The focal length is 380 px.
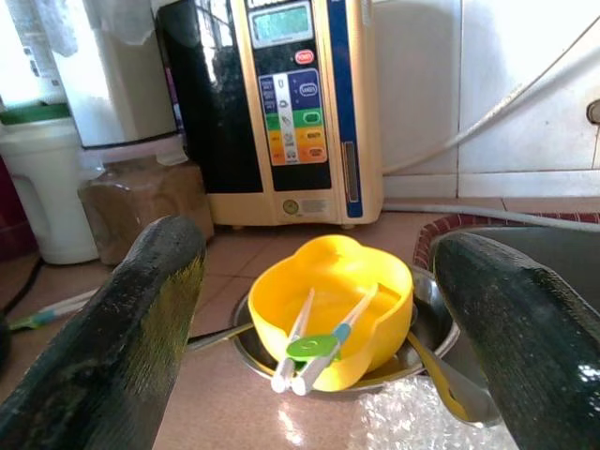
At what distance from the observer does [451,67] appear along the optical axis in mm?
506

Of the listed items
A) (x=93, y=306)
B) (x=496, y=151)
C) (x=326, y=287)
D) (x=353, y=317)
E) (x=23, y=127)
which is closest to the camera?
(x=93, y=306)

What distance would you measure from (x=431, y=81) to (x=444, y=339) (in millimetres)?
403

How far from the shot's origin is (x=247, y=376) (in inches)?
10.38

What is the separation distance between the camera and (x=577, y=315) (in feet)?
0.202

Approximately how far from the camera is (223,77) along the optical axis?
1.420ft

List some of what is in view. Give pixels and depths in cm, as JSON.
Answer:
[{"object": "yellow bowl", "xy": [330, 308], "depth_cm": 29.3}, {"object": "steel dish", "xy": [427, 333], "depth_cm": 25.7}]

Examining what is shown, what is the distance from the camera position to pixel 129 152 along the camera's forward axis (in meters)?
0.400

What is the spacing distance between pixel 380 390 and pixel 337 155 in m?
0.283

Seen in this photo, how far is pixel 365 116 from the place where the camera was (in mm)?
409

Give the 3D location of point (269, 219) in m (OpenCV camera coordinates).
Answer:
(-0.042, -0.003, 0.479)

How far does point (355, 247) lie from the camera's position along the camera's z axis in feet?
0.980

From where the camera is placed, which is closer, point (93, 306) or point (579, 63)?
point (93, 306)

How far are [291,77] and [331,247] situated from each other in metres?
0.204

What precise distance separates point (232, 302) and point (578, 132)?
479 millimetres

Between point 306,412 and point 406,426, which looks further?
point 306,412

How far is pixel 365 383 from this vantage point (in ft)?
0.666

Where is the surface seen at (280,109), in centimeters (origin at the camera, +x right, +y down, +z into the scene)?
(-2.4, -12.7, 42.4)
